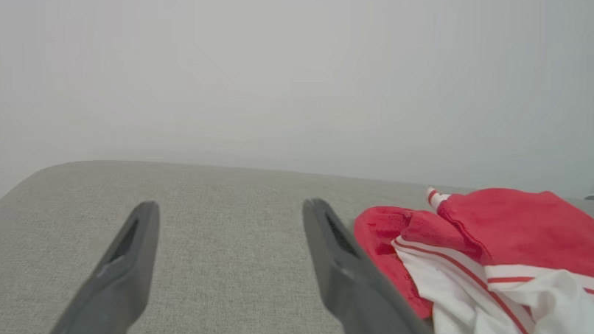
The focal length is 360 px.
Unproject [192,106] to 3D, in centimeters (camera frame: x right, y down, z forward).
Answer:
(-18.0, -10.5, 60.6)

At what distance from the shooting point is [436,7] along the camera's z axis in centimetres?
58.6

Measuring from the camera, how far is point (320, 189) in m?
0.469

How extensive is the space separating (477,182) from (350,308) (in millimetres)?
761

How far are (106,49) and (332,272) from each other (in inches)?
23.27

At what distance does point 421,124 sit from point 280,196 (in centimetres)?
35.5

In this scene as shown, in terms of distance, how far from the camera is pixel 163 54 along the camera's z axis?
1.819 feet

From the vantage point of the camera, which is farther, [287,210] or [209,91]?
[209,91]

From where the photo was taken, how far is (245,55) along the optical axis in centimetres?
57.6

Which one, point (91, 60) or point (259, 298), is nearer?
point (259, 298)

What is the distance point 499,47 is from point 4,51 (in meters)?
0.809

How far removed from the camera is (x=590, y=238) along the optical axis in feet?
1.051

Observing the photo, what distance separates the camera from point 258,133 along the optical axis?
650 millimetres

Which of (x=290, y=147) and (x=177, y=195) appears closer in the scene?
(x=177, y=195)

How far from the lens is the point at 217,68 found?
0.579 metres

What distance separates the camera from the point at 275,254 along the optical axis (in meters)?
0.354

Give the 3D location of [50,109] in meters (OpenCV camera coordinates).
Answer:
(-0.431, -0.101, 0.570)
